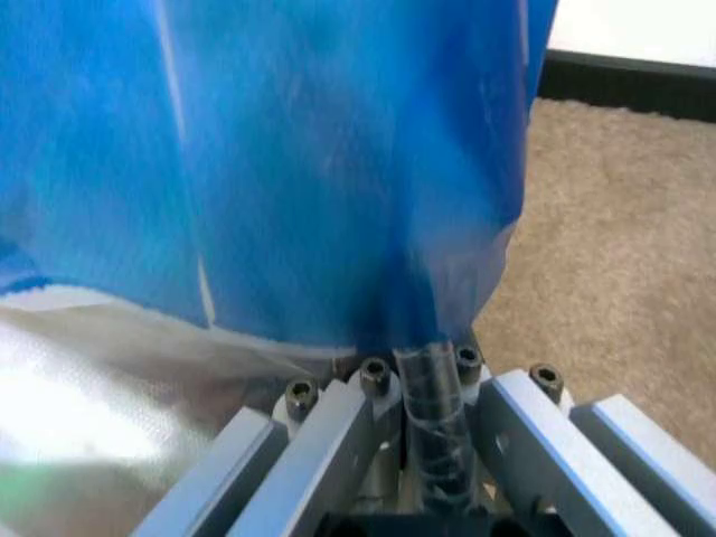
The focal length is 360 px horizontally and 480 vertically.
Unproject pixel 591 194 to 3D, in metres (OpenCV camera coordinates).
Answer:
(0.260, -0.064, 0.395)

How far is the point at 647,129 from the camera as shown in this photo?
0.401 metres

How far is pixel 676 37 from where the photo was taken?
349 millimetres

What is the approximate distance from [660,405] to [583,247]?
0.128 metres

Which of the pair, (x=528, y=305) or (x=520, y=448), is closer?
(x=520, y=448)

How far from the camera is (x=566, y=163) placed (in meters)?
0.408

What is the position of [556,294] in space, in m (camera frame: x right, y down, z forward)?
(0.208, 0.018, 0.371)

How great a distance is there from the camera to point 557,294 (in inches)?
14.61

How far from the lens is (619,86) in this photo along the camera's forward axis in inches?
15.68

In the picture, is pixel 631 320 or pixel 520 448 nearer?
pixel 520 448

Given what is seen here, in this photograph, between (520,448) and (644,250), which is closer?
(520,448)

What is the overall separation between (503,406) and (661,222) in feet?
1.359

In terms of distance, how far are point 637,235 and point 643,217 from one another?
0.059 feet

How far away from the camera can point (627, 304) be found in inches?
13.98

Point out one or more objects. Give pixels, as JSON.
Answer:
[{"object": "blue film", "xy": [336, 169]}]

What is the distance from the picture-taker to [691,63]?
0.360 metres

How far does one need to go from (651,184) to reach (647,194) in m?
0.011

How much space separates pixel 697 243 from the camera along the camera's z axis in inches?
14.20
